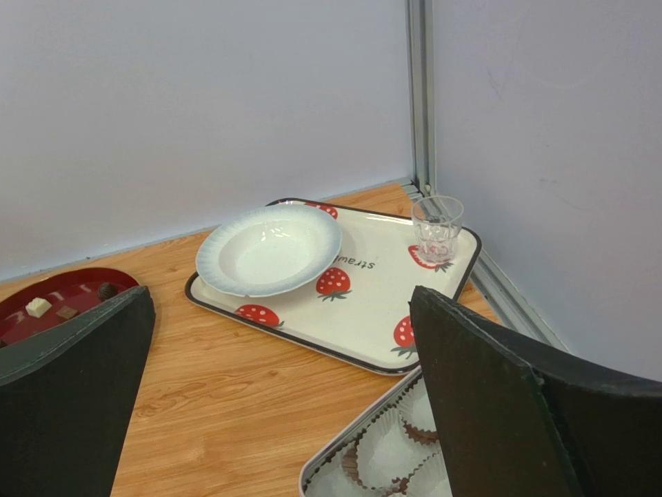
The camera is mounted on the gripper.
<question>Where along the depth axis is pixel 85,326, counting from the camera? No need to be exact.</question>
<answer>Judging by eye, pixel 85,326 is 10 centimetres from the camera.</answer>
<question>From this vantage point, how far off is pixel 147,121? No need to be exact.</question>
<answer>Judging by eye, pixel 147,121 is 66 centimetres from the camera.</answer>
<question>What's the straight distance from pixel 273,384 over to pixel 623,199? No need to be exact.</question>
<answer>Measured point to point, pixel 273,384 and pixel 623,199 are 37 centimetres apart.</answer>
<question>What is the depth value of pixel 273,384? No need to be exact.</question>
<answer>Measured from the camera, pixel 273,384 is 49 centimetres away.</answer>
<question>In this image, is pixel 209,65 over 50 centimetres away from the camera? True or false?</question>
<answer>true</answer>
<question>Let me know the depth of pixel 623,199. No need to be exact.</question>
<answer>From where the picture was taken, pixel 623,199 is about 40 centimetres away.</answer>
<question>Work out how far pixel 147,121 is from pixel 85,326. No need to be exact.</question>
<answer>The real-world distance between pixel 147,121 and pixel 85,326 is approximately 64 centimetres.</answer>
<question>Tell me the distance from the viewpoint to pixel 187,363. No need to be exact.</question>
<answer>The depth of pixel 187,363 is 53 centimetres.</answer>
